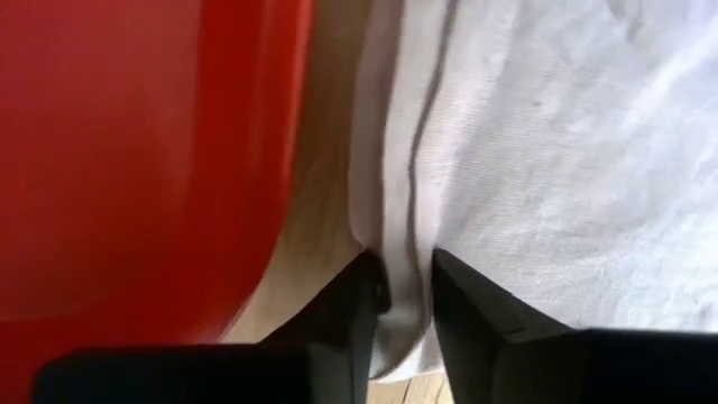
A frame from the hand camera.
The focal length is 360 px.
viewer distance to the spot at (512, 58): 97 millimeters.
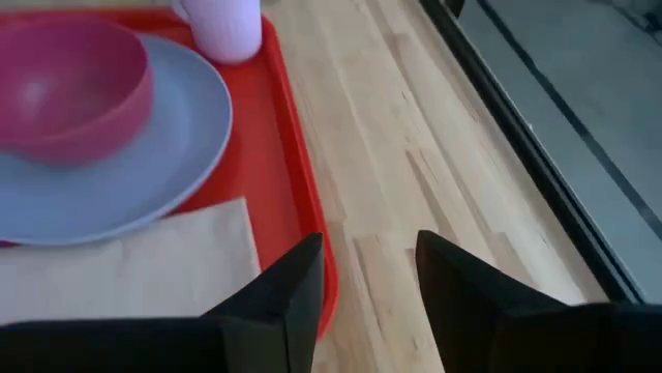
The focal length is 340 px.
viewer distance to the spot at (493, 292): 64 millimeters.
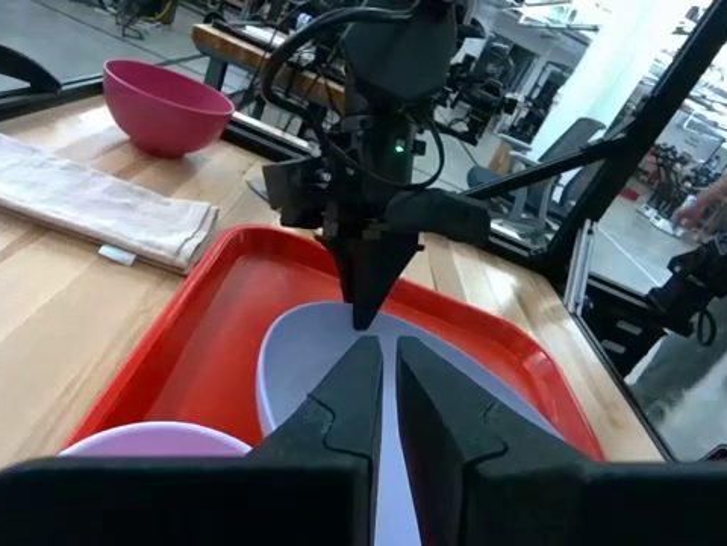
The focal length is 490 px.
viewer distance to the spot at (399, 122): 350 millimeters.
